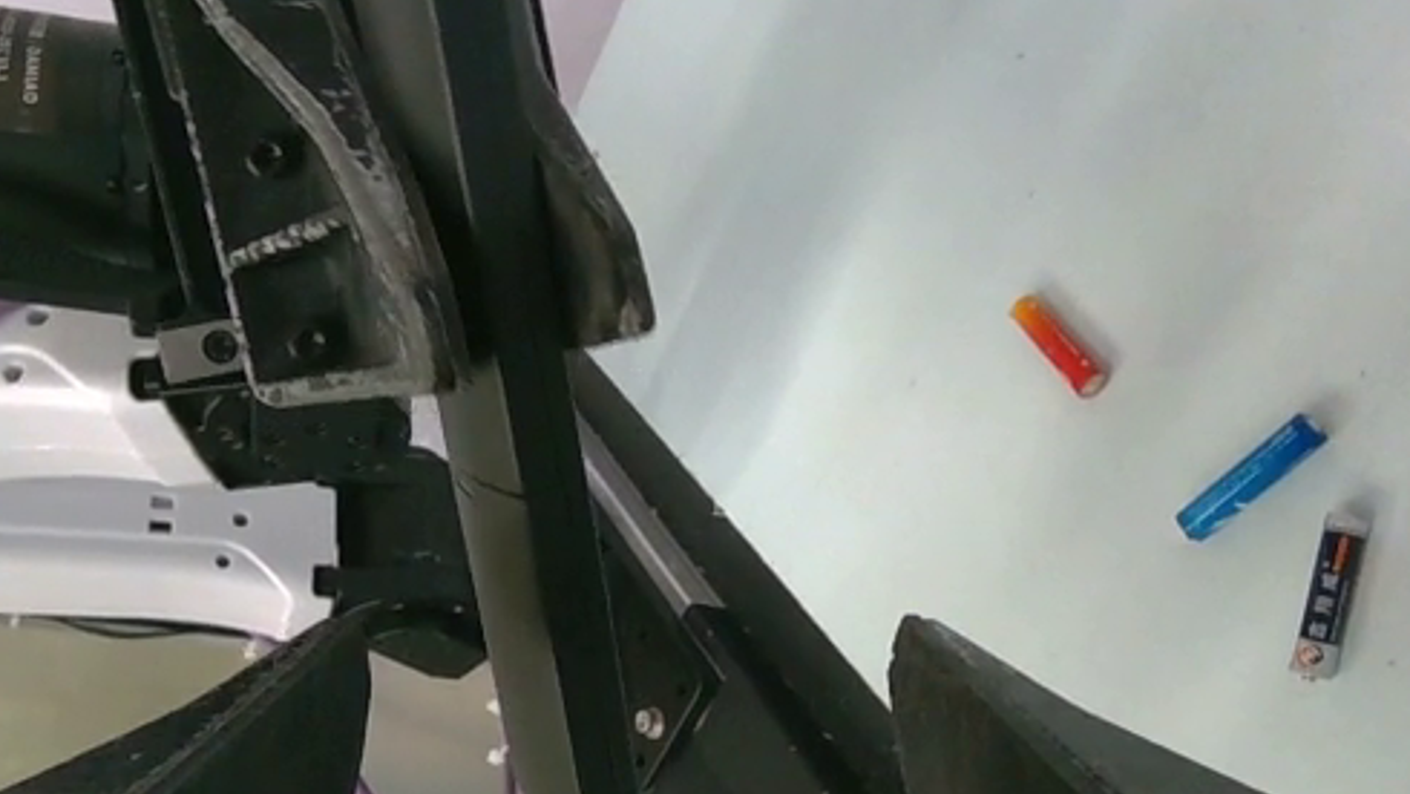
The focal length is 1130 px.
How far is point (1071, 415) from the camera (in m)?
0.361
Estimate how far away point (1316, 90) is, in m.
0.314
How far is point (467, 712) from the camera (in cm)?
66.9
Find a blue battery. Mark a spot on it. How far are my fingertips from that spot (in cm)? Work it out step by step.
Where the fingertips would meet: at (628, 638), depth ~ 14.9 cm
Blue battery: at (1299, 438), depth ~ 29.4 cm
Ahead = object depth - fingertip depth = 29.4 - 14.9 = 14.5 cm
Right of the fingertips ~ 17.6 cm
Down from the fingertips ~ -3.6 cm
Straight-line distance = sqrt(ahead**2 + right**2 + down**2) = sqrt(14.5**2 + 17.6**2 + (-3.6)**2) = 23.1 cm
